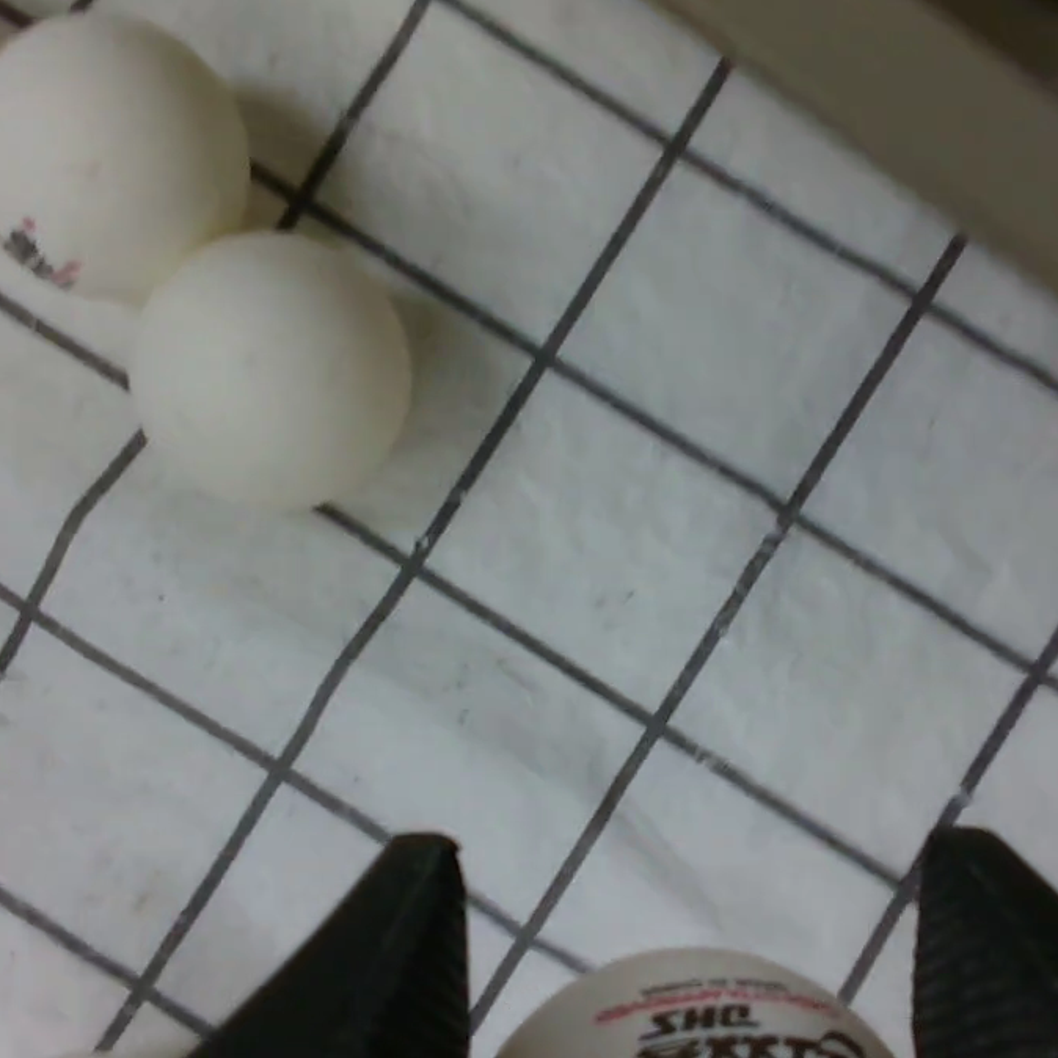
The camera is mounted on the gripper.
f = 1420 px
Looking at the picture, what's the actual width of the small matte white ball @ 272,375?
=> 3.9 centimeters
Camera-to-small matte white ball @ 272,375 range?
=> 20.0 centimeters
